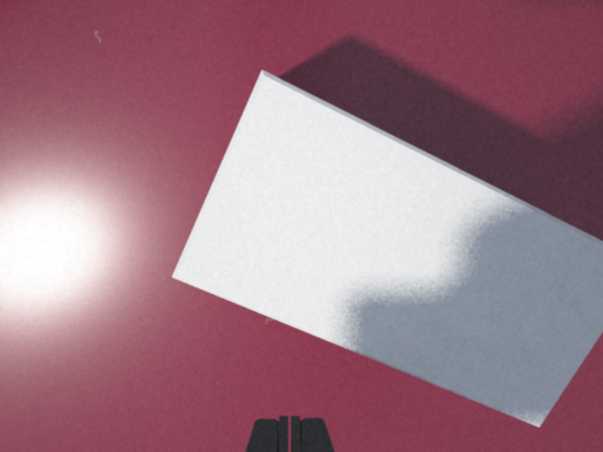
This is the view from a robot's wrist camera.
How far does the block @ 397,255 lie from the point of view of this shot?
About 4.2 inches.
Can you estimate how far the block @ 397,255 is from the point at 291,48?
About 2.9 inches.
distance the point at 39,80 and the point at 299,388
About 5.2 inches.
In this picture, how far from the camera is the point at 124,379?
About 6.3 inches.
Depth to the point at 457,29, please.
About 5.4 inches.
